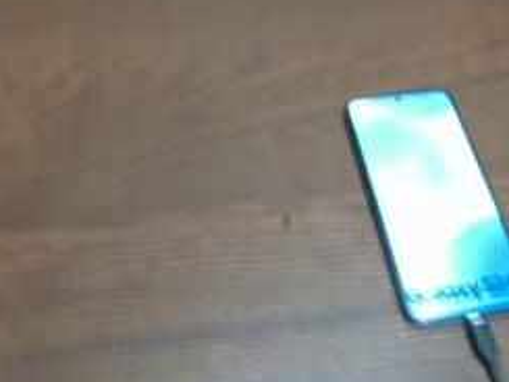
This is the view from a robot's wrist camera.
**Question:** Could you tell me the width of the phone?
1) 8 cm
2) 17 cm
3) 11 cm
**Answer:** 1

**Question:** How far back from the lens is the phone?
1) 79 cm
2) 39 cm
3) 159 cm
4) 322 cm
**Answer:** 2

